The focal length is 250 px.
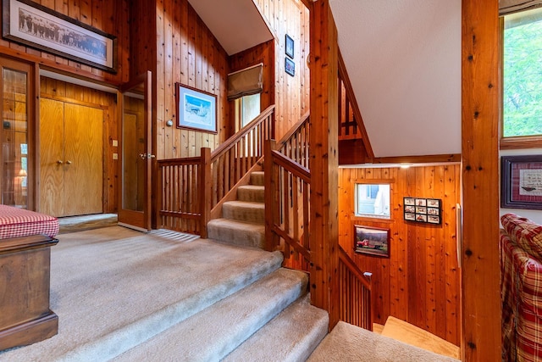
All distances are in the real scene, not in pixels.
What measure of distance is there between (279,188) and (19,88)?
330 centimetres

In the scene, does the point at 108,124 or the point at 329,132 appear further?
the point at 108,124

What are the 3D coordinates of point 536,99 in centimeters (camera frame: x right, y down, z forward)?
(312, -96, 298)

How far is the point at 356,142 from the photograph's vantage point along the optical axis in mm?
3363

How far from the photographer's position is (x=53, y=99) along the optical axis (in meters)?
4.20

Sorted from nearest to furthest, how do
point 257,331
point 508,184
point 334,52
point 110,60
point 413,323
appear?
point 257,331 < point 334,52 < point 508,184 < point 110,60 < point 413,323

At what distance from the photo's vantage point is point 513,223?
1.87 m

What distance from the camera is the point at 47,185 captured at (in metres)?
4.16

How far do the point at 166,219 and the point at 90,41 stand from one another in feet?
8.69

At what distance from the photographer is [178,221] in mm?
3246

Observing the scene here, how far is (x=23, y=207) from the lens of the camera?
3025 millimetres

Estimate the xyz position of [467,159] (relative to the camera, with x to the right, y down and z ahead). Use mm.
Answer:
(908, -98, 1174)

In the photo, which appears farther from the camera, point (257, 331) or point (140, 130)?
point (140, 130)

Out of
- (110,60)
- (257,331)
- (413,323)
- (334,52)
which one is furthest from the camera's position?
(413,323)

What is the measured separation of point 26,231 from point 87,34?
3.55 meters

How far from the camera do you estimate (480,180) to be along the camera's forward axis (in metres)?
1.15

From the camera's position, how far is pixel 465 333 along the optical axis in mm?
1200

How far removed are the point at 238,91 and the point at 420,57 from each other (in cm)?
309

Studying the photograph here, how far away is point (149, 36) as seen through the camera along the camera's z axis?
11.7ft

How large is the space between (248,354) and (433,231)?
400 cm

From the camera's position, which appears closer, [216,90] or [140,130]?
[140,130]

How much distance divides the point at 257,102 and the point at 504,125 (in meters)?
3.68

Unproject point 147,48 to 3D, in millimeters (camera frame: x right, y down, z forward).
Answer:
(-1736, -1862, 3570)
